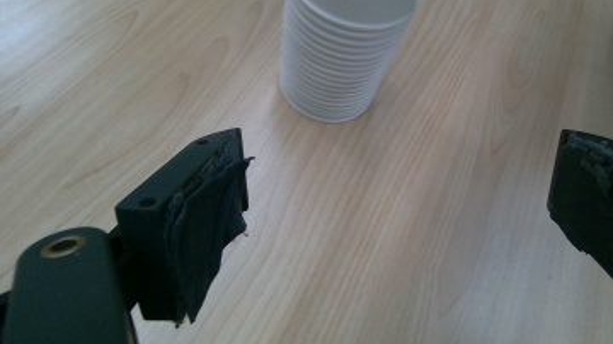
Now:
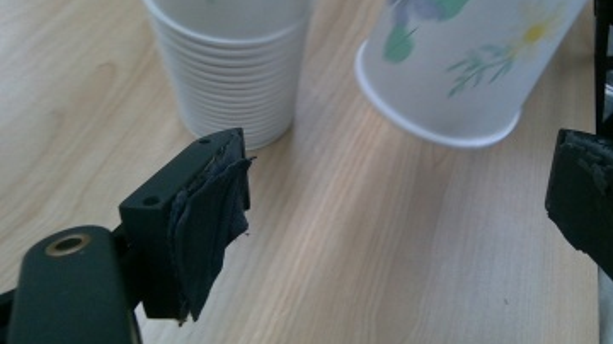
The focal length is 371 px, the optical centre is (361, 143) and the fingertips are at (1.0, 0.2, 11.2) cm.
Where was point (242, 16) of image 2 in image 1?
[373, 6]
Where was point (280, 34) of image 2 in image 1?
[391, 24]
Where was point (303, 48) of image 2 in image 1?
[402, 38]
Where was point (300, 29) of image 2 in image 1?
[406, 22]
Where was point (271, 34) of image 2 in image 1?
[385, 23]
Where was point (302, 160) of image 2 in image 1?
[379, 135]
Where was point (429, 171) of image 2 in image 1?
[488, 156]
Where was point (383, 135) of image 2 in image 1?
[449, 121]
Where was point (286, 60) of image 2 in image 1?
[389, 46]
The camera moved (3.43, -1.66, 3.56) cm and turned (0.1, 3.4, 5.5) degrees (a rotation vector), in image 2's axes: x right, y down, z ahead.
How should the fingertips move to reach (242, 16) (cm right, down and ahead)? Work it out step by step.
In image 1: (373, 6)
Lens distortion: small
Without the rotation = (373, 6) rotated by (-0.1, -3.4, -5.5) degrees = (338, 7)
Parallax in x = 338 - 242 = 96 px
Pixels from centre = 338 - 361 = -23 px
Depth = (focal length * move right - pixels from centre * move ahead) / parallax = (371 * 3.43 - (-23) * 3.56) / 96 = (1272.53 - (-81.88)) / 96 = 1354.41 / 96 = 14.1 cm
Right of the camera = (x - centre x) * depth / focal length = (242 - 361) * 14.1 / 371 = -4.5 cm
Down from the camera = (y - centre y) * depth / focal length = (16 - 143) * 14.1 / 371 = -4.8 cm
Offset = (right, down, depth) - fingertips = (-4.5, -4.8, 14.1) - (1.0, 0.2, 11.2) = (-5.5, -5.0, 2.9) cm
Between the fingers? no
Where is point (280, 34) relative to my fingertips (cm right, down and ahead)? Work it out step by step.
In image 1: (391, 24)
Lens distortion: small
Without the rotation = (391, 24) rotated by (-0.1, -3.4, -5.5) degrees = (357, 24)
Parallax in x = 357 - 280 = 77 px
Pixels from centre = 357 - 361 = -4 px
Depth = (focal length * move right - pixels from centre * move ahead) / parallax = (371 * 3.43 - (-4) * 3.56) / 77 = (1272.53 - (-14.24)) / 77 = 1286.77 / 77 = 16.7 cm
Right of the camera = (x - centre x) * depth / focal length = (280 - 361) * 16.7 / 371 = -3.6 cm
Down from the camera = (y - centre y) * depth / focal length = (34 - 143) * 16.7 / 371 = -4.9 cm
Offset = (right, down, depth) - fingertips = (-3.6, -4.9, 16.7) - (1.0, 0.2, 11.2) = (-4.6, -5.1, 5.5) cm
Between the fingers? no
